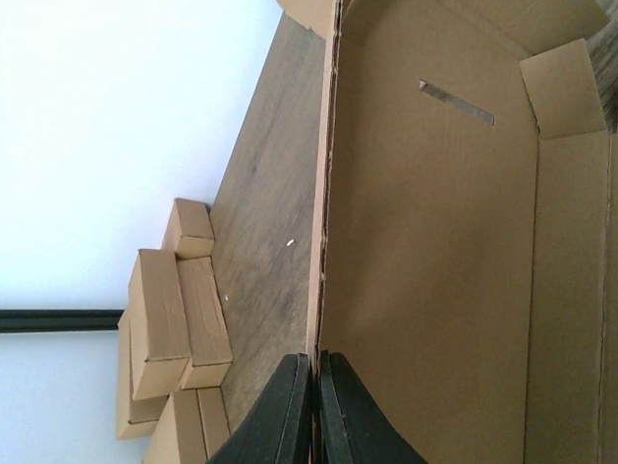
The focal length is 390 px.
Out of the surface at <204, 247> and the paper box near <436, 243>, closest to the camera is the paper box near <436, 243>.
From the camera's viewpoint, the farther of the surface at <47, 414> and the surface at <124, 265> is the surface at <124, 265>.
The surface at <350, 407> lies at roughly 0.064 m from the camera.
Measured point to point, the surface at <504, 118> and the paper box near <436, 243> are 0.072 m apart.
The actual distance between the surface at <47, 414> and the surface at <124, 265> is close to 0.249 m.
